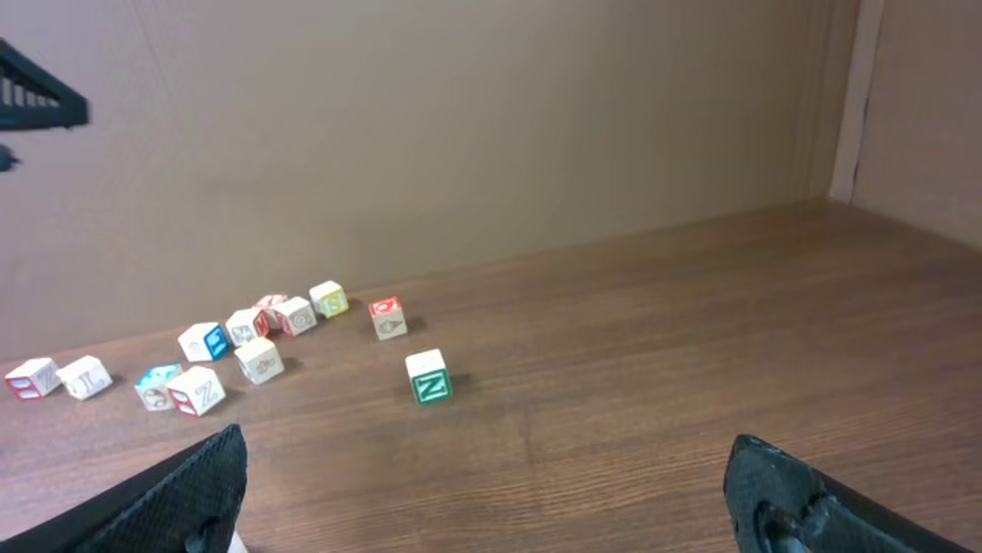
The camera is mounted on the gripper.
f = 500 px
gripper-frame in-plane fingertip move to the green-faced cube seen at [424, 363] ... left 5.2 cm, down 16.3 cm
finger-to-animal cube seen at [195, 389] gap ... 42.9 cm
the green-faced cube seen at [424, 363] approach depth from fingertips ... 27.0 cm
